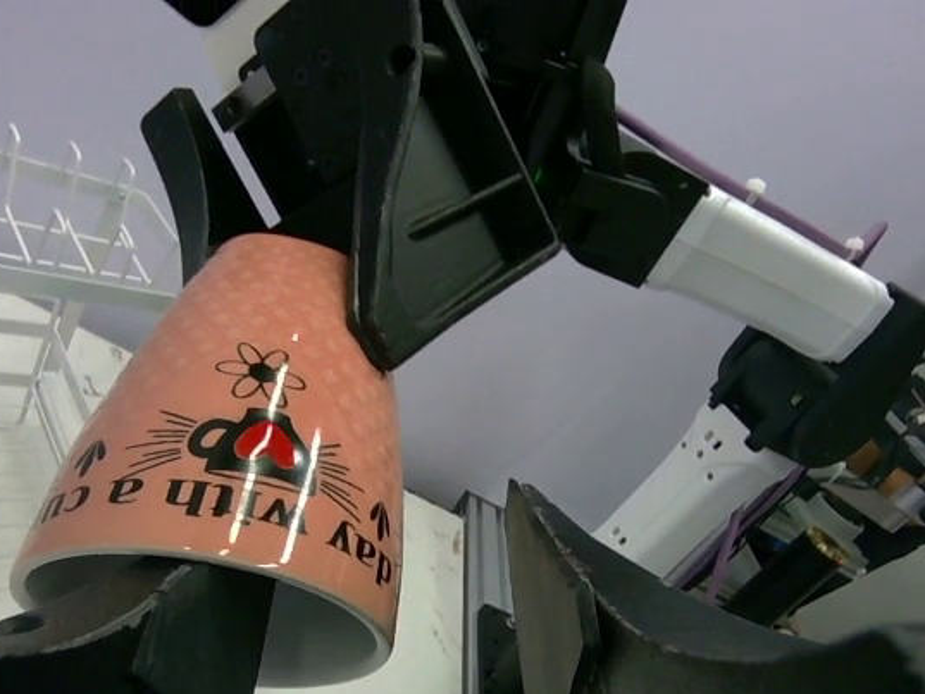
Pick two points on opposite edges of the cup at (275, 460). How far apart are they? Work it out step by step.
True span: about 6.0 cm
Edges: (102, 403), (402, 502)
Apparent span = sqrt((402 - 102)^2 + (502 - 403)^2) = 316 px
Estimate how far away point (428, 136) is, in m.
0.179
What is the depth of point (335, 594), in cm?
11.1
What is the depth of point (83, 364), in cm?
70.5
